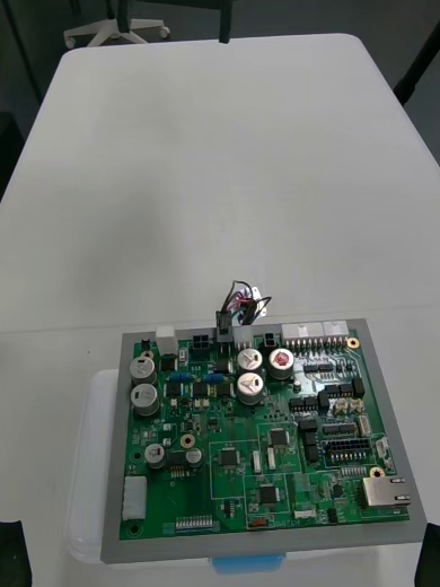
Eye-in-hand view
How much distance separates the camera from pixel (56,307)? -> around 556mm
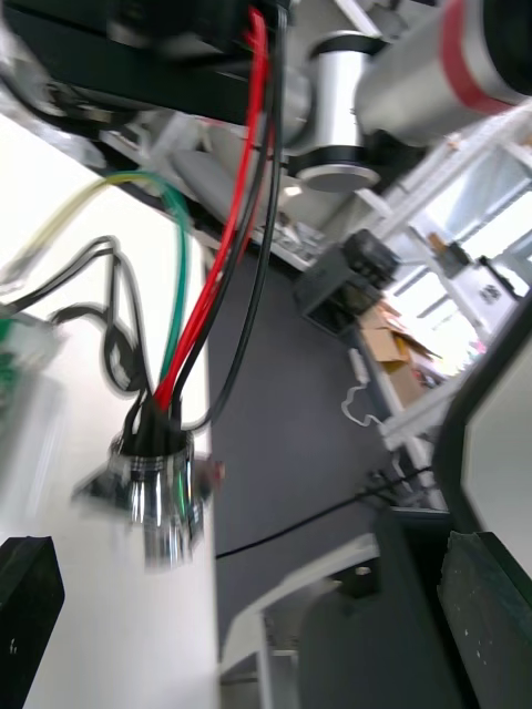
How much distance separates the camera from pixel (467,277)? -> around 2423mm
